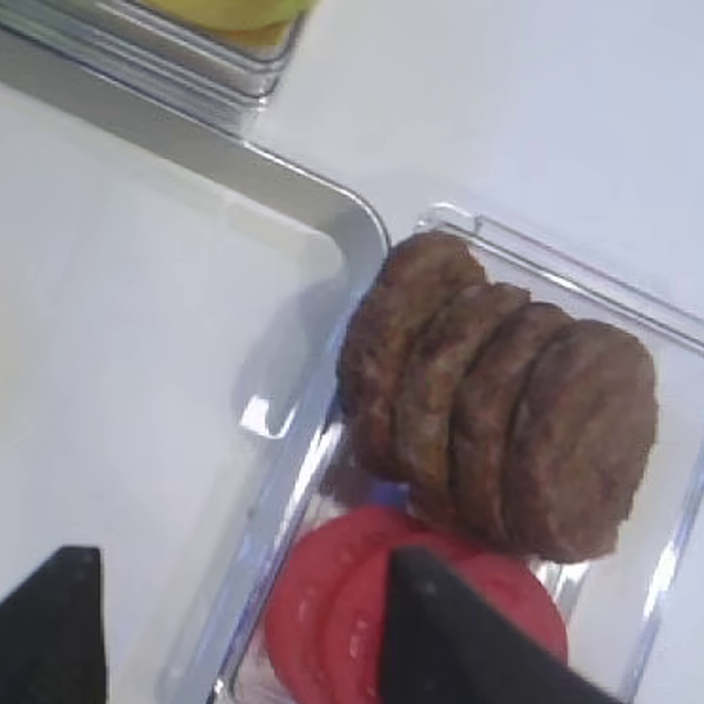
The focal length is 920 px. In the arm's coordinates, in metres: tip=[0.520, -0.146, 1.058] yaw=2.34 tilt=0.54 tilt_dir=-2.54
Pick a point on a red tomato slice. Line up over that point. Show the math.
Red tomato slice: pixel (322, 559)
Spot straight below the gripper: (178, 582)
Gap right in the image ≈ 0.048 m
Gap up in the image ≈ 0.009 m
Image right, in the arm's axes = (cos(yaw), sin(yaw)) = (cos(2.34), sin(2.34)) = (-0.696, 0.718)
Image up, in the arm's axes = (-sin(yaw), cos(yaw)) = (-0.718, -0.696)
Move = gap right × image right + gap up × image up = 0.048 × (-0.696, 0.718) + 0.009 × (-0.718, -0.696) = (-0.040, 0.028) m
New position = tip + move = (0.520, -0.146) + (-0.040, 0.028) = (0.480, -0.118) m
Distance to move = √((-0.040)² + 0.028²) = 0.049 m
Already lined up (within 0.02 m)? 0.049 ≥ 0.02, so no
